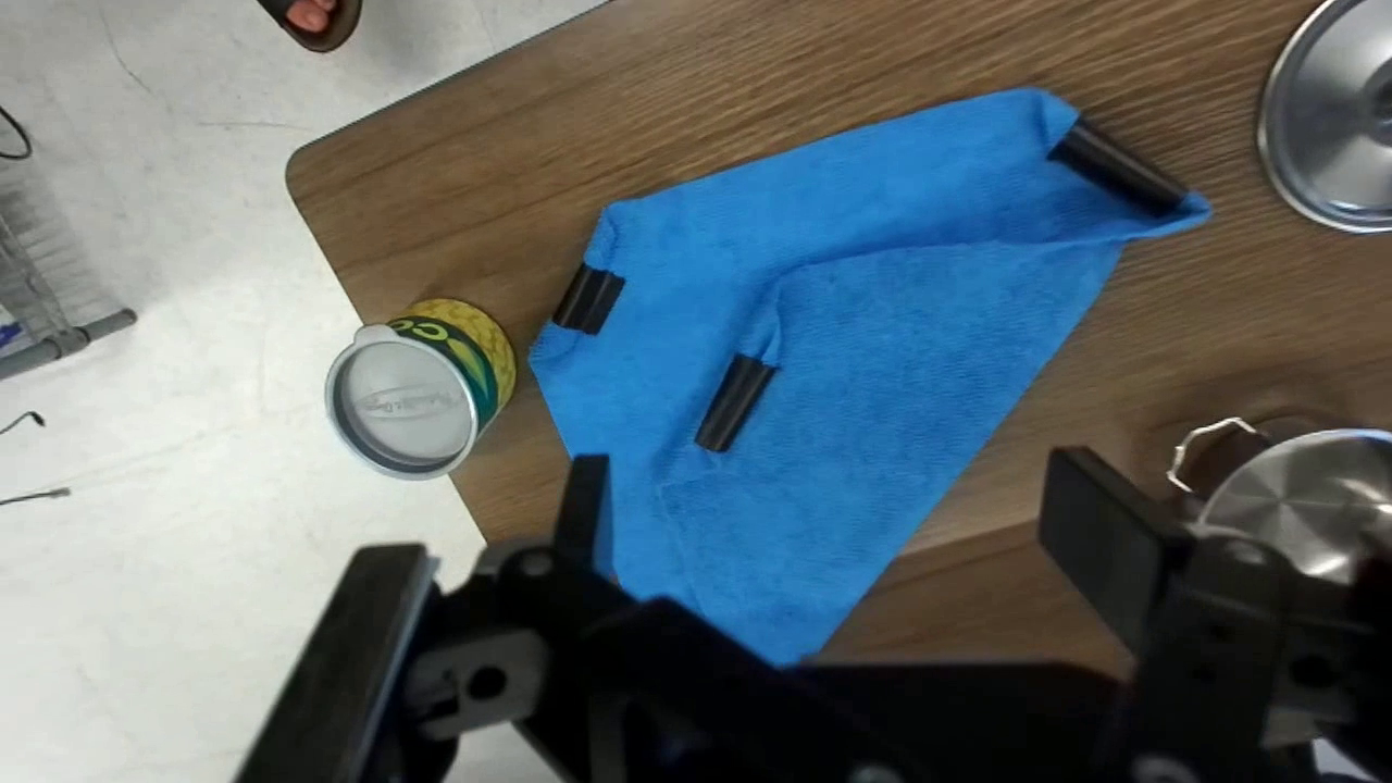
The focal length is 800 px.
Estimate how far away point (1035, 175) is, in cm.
31.1
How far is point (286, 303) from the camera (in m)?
1.108
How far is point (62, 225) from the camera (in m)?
1.086
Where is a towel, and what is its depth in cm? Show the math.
Position in the image: (886, 259)
Opposite edges: (681, 185), (977, 450)
Span in the image = √((977 - 681)² + (450 - 185)²) = 397 px
Actual span ≈ 17.3 cm
Depth = focal length · actual span / span in the image = 800 · 17.3 / 397 = 34.9 cm
